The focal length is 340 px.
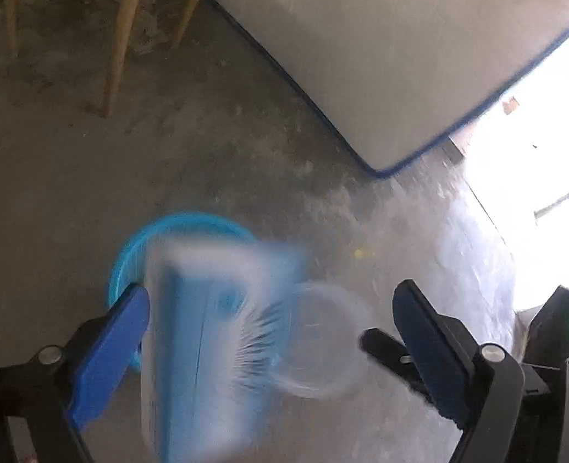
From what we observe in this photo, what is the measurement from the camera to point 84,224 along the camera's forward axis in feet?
1.881

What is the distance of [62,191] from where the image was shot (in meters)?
0.568

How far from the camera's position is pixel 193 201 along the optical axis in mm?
715

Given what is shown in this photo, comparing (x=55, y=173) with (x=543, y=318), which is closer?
(x=543, y=318)

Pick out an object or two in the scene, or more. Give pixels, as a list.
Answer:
- flat blue-and-white cardboard medicine box (216, 353)

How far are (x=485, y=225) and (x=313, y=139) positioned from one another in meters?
0.958

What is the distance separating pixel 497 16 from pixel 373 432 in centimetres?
107.1

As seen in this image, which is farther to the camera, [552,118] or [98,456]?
[552,118]

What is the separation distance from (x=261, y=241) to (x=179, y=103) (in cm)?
40.6

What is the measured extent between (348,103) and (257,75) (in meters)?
0.299

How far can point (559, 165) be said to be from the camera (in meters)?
1.937

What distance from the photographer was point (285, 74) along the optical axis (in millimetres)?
1020

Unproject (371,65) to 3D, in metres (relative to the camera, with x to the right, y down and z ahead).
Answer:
(0.252, -0.461, 0.851)

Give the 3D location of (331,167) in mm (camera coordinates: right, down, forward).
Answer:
(137, -184, 968)

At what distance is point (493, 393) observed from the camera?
0.199 ft

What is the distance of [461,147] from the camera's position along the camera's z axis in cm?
139.3

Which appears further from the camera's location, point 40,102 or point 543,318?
point 40,102

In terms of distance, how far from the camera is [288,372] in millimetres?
676
